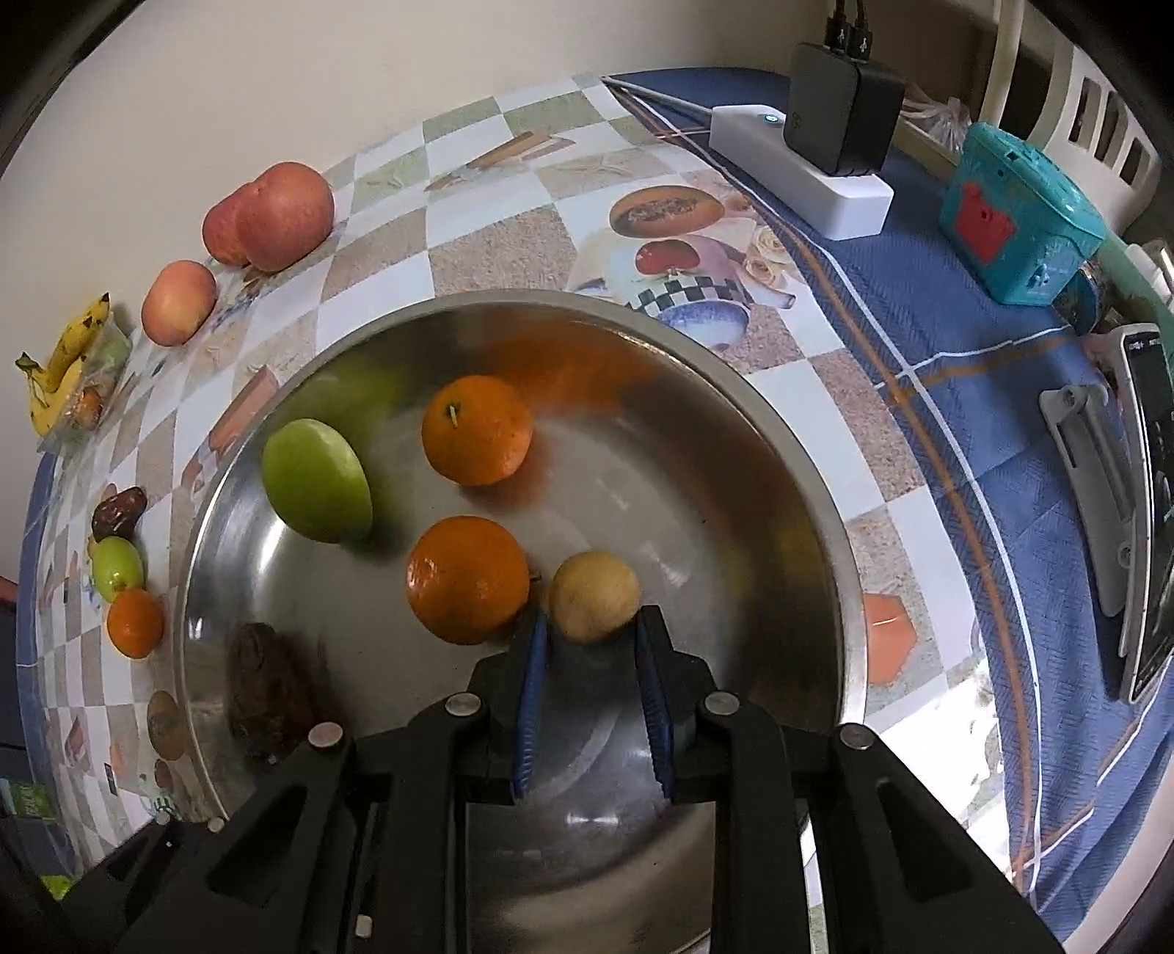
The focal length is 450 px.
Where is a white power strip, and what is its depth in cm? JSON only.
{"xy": [800, 177], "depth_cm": 15.9}
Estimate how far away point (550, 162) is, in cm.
21.5
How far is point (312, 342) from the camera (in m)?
0.185
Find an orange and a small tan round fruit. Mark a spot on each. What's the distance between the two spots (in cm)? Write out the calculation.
Orange: pixel (470, 580), depth ≈ 11.0 cm
Small tan round fruit: pixel (593, 596), depth ≈ 11.9 cm
Offset in the image plane ≈ 3.1 cm
Depth offset = 11.9 - 11.0 = 0.9 cm
Distance = sqrt(offset in the image plane^2 + depth offset^2) = sqrt(3.1^2 + 0.9^2) = 3.2 cm
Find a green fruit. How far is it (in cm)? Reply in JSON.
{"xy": [318, 481], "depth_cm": 12.9}
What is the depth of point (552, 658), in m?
0.129
